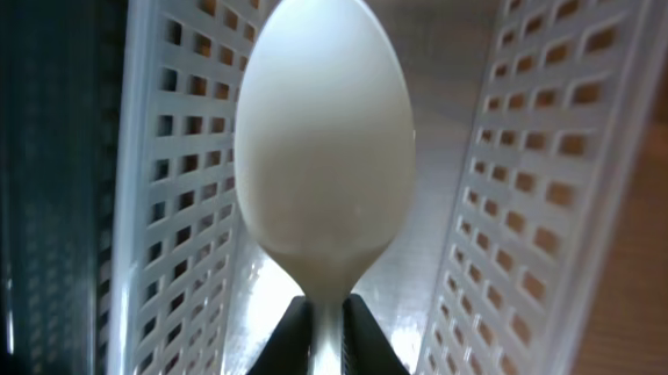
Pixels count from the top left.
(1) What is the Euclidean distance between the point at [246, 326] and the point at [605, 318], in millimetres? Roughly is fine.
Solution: roughly 182 mm
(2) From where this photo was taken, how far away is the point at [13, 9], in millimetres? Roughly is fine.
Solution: roughly 174 mm
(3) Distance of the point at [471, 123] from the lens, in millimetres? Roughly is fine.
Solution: roughly 175 mm
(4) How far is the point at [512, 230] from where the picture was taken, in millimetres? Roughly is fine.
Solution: roughly 183 mm
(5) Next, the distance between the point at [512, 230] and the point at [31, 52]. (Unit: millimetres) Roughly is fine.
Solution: roughly 251 mm
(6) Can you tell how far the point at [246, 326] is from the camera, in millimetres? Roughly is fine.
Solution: roughly 202 mm
